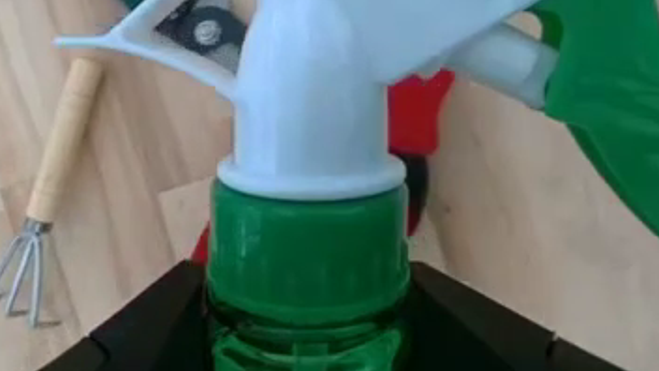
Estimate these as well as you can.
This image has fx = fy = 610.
how far away is the surface at <53, 205> from the camera in this shot
Give it in millimeters.
Answer:
314
Quick one: depth of the surface at <315, 150>, in millimeters?
Answer:
79
What depth does the camera see the surface at <137, 237> at, in millimeters?
Answer:
326
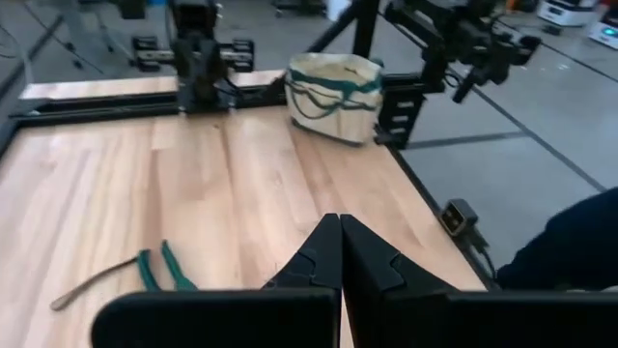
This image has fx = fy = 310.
how far away is the surface at <213, 134> from the camera in this shot
Give it in millimeters.
Answer:
658
Quick one: depth of the surface at <162, 161>, in millimeters?
Answer:
587
What depth does the camera see the surface at <439, 245> at, in millimeters?
Answer:
505
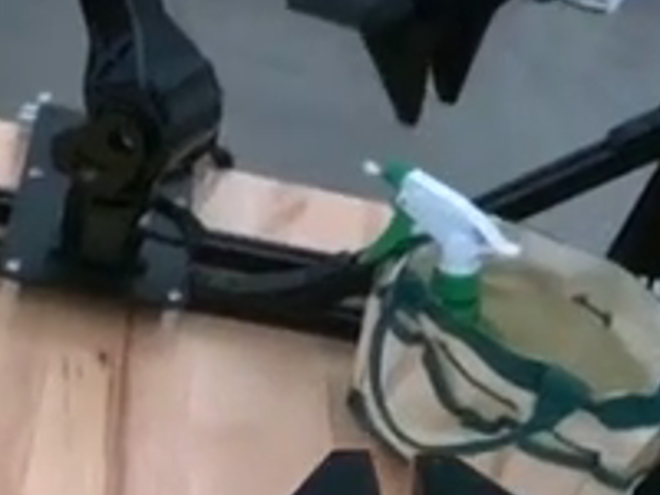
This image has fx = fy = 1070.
how far away is the surface at <473, 424> from the camera in this shot
Give it in millimeters.
Answer:
609
Quick one: depth of the surface at <582, 37>, in millimeters?
Answer:
3782
What depth does the camera see the surface at <265, 443> at, in millimeters?
Answer:
666
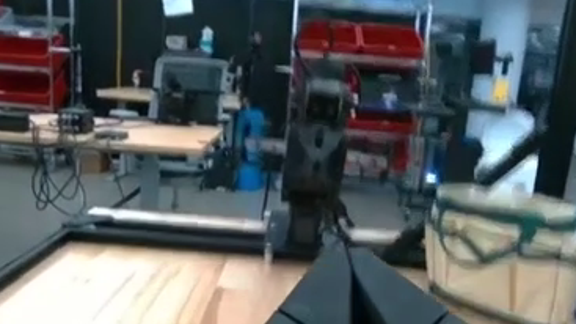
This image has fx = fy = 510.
how far away is the surface at <424, 170> from the camera in this shot
Give it in millimeters.
Answer:
4577
Quick one: depth of the surface at <325, 123>, in millimeters?
Answer:
631
What depth does the camera see the surface at <422, 66> at, in millimeters?
Answer:
4707
